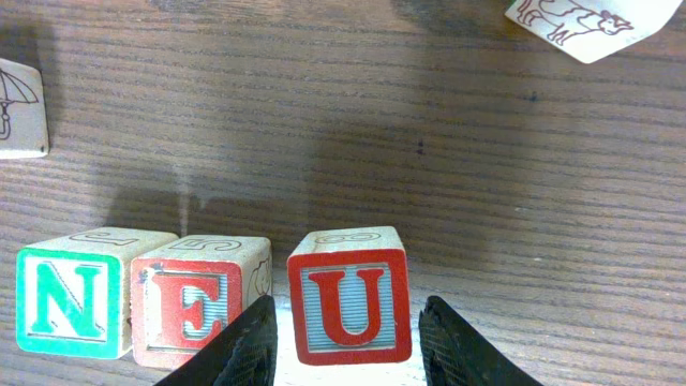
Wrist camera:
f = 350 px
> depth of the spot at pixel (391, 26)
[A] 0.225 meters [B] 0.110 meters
B
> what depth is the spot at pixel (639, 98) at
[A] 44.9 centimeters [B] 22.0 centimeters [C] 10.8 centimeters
C
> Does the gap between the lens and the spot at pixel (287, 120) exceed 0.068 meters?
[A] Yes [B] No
A
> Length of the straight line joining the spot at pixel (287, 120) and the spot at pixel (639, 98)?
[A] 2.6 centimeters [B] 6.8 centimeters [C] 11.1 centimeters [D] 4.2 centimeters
C
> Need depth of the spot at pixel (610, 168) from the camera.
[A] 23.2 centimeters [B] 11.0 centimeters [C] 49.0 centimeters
B
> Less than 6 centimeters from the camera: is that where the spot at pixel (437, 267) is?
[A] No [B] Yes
A
